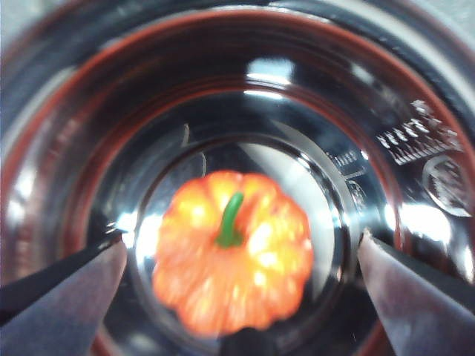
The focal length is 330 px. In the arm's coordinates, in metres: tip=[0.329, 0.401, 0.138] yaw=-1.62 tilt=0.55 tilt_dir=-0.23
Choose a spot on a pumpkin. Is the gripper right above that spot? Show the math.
Pumpkin: at (234, 254)
Where the gripper would land: (239, 240)
Offset right in the picture ≈ -0.002 m
Offset up in the picture ≈ -0.006 m
Picture right, in the arm's axes = (cos(yaw), sin(yaw)) = (cos(-1.62), sin(-1.62)) = (-0.049, -0.999)
Picture up, in the arm's axes = (-sin(yaw), cos(yaw)) = (0.999, -0.049)
Move = offset right × picture right + offset up × picture up = -0.002 × (-0.049, -0.999) + (-0.006) × (0.999, -0.049) = (-0.006, 0.002) m
Target = tip + move = (0.329, 0.401) + (-0.006, 0.002) = (0.323, 0.403) m
Length of the move = √((-0.006)² + 0.002²) = 0.006 m
Lined up (within 0.02 m)? 0.006 < 0.02, so yes
